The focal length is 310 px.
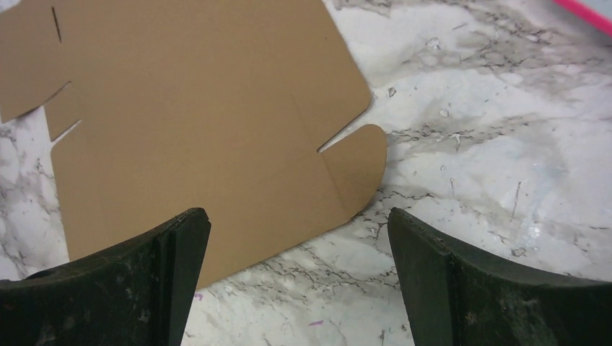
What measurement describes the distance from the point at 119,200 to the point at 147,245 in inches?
11.13

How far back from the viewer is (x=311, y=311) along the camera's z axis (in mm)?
241

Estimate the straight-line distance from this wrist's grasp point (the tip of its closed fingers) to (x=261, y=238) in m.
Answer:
0.124

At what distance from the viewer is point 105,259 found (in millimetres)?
84

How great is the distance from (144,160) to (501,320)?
34.0cm

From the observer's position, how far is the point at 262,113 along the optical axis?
0.909ft

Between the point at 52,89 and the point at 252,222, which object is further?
the point at 52,89

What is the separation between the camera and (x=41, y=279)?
0.067m

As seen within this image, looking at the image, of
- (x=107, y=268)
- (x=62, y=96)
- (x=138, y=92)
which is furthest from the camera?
(x=62, y=96)

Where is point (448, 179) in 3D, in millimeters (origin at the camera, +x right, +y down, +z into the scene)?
(97, 3, 215)

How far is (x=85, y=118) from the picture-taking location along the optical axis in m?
0.371

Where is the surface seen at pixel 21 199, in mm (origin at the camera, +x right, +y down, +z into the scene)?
(-374, 32, 404)

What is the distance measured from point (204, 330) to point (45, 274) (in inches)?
9.08

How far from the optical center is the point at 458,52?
0.728 feet

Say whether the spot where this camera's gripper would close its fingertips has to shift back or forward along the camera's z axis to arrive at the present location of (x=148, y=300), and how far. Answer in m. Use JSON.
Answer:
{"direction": "back", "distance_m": 0.055}

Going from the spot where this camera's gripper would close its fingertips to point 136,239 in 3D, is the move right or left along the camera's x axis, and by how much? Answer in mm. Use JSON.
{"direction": "left", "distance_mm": 51}

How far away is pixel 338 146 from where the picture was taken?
247mm

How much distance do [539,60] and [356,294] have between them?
0.202 metres

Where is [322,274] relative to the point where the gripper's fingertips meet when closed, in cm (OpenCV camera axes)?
(1.7, 5.8, 9.2)

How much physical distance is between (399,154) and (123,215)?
285mm

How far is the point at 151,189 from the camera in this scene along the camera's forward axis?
0.317 meters

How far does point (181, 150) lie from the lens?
308 mm

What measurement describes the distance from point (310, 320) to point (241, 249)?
0.267 feet

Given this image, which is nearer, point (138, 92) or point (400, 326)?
point (400, 326)

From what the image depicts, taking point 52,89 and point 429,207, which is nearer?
point 429,207

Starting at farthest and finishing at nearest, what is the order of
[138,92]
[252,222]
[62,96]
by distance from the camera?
[62,96] > [138,92] > [252,222]

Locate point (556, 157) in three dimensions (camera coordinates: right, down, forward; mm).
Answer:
(155, -11, 193)
